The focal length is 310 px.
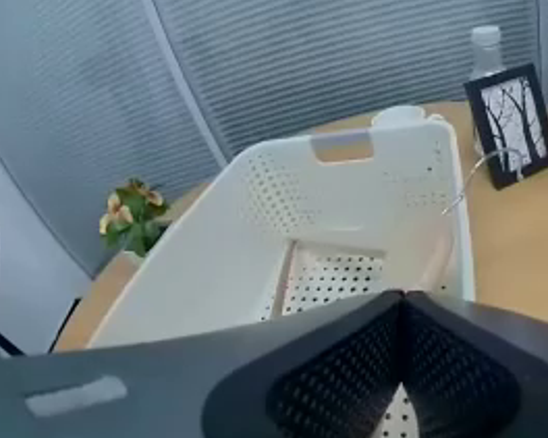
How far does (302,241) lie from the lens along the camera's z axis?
42.6cm

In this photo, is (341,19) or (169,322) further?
(341,19)

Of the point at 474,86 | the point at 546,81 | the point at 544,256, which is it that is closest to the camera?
the point at 544,256

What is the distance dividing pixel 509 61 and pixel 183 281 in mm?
938

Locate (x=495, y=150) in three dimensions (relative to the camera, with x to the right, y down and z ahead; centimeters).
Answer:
(27.5, -8.0, 32.5)

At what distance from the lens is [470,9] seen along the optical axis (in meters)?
0.583

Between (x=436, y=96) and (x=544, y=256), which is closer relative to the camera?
(x=544, y=256)

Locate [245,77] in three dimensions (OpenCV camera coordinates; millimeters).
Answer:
(-97, -385, 868)

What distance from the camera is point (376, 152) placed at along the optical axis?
31.8cm

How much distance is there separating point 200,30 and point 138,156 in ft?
1.636

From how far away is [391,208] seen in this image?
0.353m

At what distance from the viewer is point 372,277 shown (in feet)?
1.157

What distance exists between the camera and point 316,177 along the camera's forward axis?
0.370m

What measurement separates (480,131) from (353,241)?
0.215 metres

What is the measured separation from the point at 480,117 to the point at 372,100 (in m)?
0.551

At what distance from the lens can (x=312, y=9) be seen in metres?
0.699

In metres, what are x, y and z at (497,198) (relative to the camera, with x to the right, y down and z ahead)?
(0.277, -0.016, 0.333)

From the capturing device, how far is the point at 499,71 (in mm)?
304

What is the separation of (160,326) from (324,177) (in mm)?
222

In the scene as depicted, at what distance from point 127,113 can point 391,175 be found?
964 millimetres

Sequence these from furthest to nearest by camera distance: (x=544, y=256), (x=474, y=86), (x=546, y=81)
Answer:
1. (x=546, y=81)
2. (x=474, y=86)
3. (x=544, y=256)

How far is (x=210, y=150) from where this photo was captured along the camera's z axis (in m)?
1.051

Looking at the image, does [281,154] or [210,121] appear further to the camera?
[210,121]
